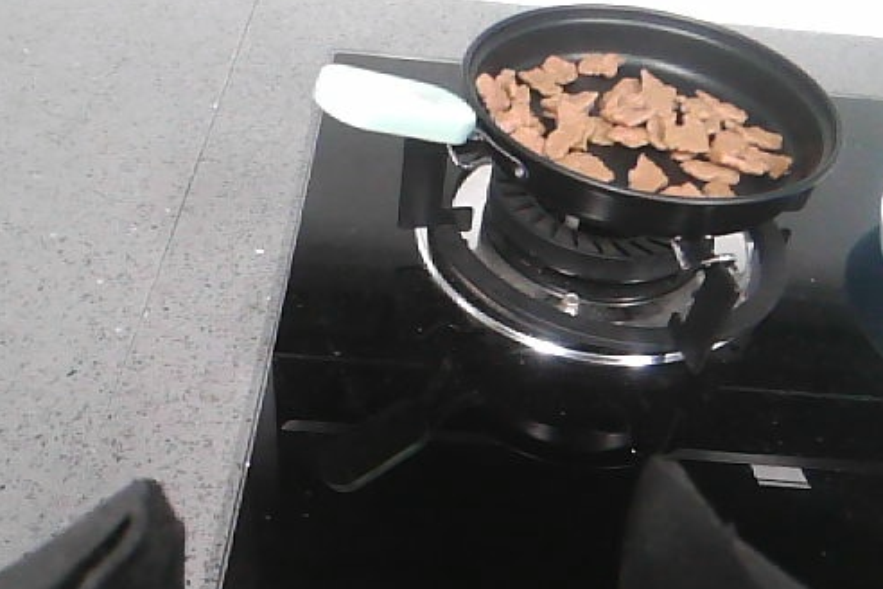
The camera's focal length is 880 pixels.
the pale green handle long side (cm): 6.1
the frying pan at (x=693, y=52)-the pale green handle closer to camera: pale green handle
